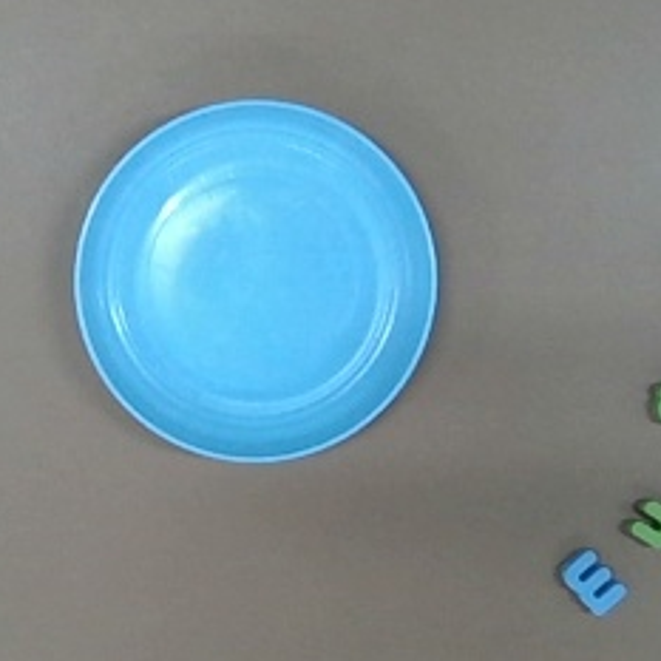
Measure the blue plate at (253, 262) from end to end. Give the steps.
Physical span ≈ 20.0 cm
Endpoints: (128, 409), (383, 154)
Apparent span = √((383 - 128)² + (409 - 154)²) = 361 px
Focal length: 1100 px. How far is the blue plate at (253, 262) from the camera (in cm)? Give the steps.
Depth = focal length × physical span / apparent span = 1100 × 20.0 / 361 = 60.9 cm
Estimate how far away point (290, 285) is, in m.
0.627
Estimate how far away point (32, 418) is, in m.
0.639
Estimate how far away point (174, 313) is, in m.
0.627
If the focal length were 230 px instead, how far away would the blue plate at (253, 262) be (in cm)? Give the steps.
Depth = focal length × physical span / apparent span = 230 × 20.0 / 361 = 12.7 cm
